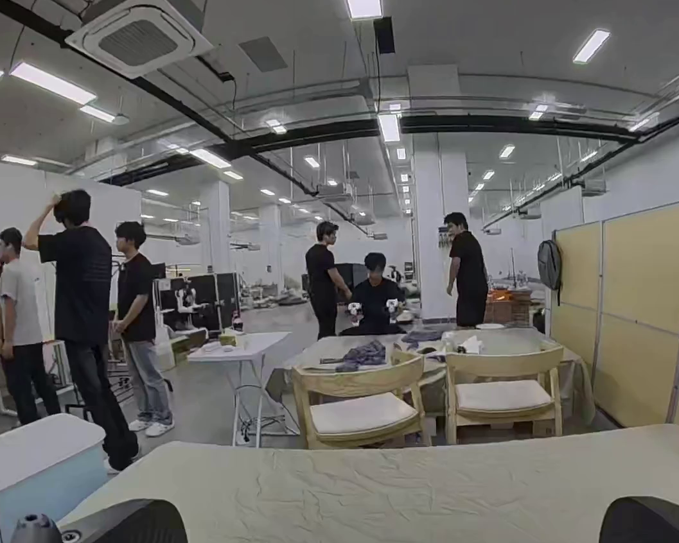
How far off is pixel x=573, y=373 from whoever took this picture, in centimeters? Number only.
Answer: 183.3
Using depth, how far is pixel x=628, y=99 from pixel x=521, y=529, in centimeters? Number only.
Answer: 978.6
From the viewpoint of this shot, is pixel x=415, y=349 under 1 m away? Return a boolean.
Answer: false
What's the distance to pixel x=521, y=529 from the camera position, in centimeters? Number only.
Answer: 60.0
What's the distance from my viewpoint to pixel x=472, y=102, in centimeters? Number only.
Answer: 679.3
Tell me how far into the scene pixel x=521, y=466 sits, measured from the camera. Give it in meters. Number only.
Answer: 0.863
